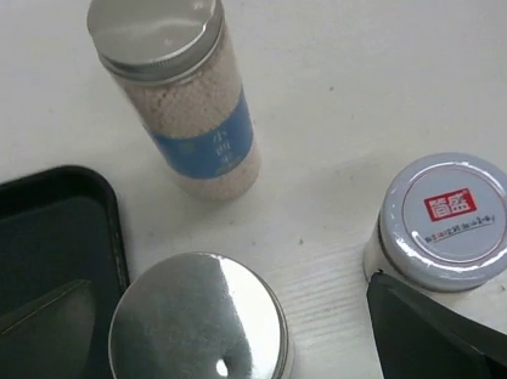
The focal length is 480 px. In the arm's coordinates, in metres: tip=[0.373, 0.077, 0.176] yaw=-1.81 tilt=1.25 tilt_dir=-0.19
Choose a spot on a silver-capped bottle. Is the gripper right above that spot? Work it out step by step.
Silver-capped bottle: at (201, 341)
Spot straight below the gripper: (235, 295)
Error right in the image ≈ -0.012 m
Error up in the image ≈ -0.015 m
Image right, in the arm's axes = (cos(yaw), sin(yaw)) = (cos(-1.81), sin(-1.81)) = (-0.237, -0.972)
Image up, in the arm's axes = (-sin(yaw), cos(yaw)) = (0.972, -0.237)
Move = error right × image right + error up × image up = -0.012 × (-0.237, -0.972) + (-0.015) × (0.972, -0.237) = (-0.012, 0.015) m
Target = tip + move = (0.373, 0.077) + (-0.012, 0.015) = (0.361, 0.092) m
Length of the move = √((-0.012)² + 0.015²) = 0.019 m
Lined up (within 0.02 m)? 0.019 < 0.02, so yes
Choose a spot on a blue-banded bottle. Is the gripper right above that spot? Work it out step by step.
Blue-banded bottle: at (182, 83)
Spot straight below the gripper: (235, 295)
Error right in the image ≈ -0.025 m
Error up in the image ≈ 0.099 m
Image right, in the arm's axes = (cos(yaw), sin(yaw)) = (cos(-1.81), sin(-1.81)) = (-0.237, -0.972)
Image up, in the arm's axes = (-sin(yaw), cos(yaw)) = (0.972, -0.237)
Move = error right × image right + error up × image up = -0.025 × (-0.237, -0.972) + 0.099 × (0.972, -0.237) = (0.102, 0.001) m
Target = tip + move = (0.373, 0.077) + (0.102, 0.001) = (0.475, 0.078) m
Length of the move = √(0.102² + 0.001²) = 0.102 m
Lined up (within 0.02 m)? 0.102 ≥ 0.02, so no
